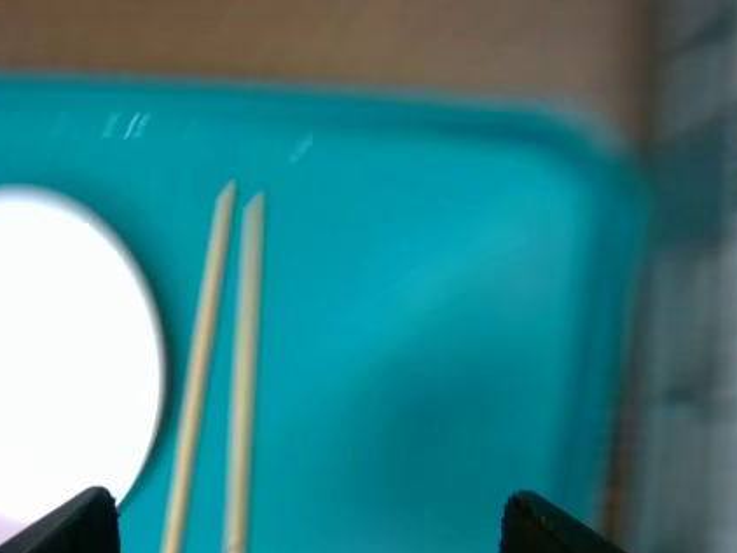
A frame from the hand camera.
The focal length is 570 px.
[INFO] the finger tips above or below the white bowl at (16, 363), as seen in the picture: below
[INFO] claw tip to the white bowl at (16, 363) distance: 0.27 metres
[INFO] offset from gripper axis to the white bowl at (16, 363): left by 0.16 metres / down by 0.09 metres
